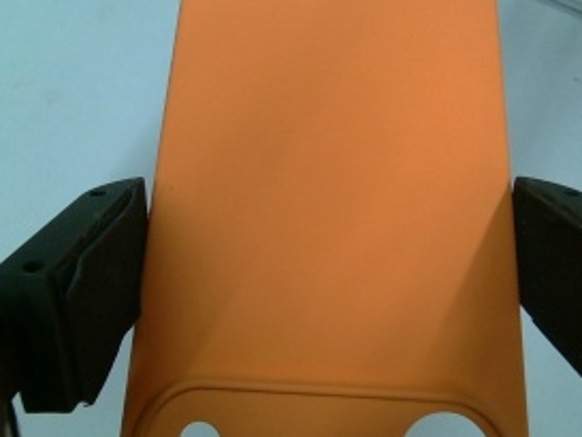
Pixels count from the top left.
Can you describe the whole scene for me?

A smooth orange panel fills the middle of the view, with a curved raised line and pale openings near the bottom. A black gripper finger sits on each side of it. Behind everything is a plain, pale bluish surface.

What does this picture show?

A flat orange object with rounded cutouts near its lower edge sits between two dark gripper fingers, over a pale surface.

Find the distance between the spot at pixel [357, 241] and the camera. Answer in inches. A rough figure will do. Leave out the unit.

3

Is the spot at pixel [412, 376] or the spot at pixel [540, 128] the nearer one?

spot at pixel [412, 376]

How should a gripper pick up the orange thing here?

Hold it by its two long side edges with a gentle, even squeeze.

